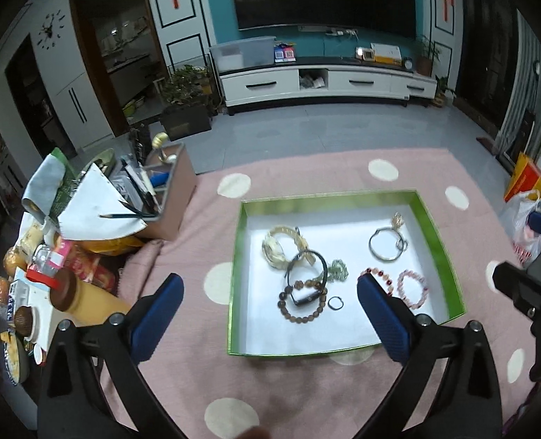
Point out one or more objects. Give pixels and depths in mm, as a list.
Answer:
- pink dotted cloth (305, 393): 197 mm

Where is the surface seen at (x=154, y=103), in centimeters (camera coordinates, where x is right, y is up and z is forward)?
(-165.8, 164.6, 240.9)

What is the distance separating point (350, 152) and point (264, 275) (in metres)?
0.342

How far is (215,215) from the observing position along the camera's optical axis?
388 mm

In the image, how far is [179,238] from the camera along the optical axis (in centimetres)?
36.6

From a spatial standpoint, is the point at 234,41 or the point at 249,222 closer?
the point at 249,222

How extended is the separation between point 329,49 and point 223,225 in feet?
6.412

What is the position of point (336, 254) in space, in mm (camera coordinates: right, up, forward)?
(100, -54, 312)

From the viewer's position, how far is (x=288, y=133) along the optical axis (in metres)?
1.355

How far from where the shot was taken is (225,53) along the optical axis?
3.959ft

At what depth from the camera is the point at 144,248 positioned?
33.1cm

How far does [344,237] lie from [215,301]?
22.0 cm

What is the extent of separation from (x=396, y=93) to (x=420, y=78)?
0.337 metres

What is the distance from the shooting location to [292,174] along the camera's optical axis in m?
0.430

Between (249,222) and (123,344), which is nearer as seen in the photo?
(123,344)

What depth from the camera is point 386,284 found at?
26.9cm

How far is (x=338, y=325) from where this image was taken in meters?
0.247

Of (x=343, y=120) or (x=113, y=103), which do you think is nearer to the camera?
(x=343, y=120)
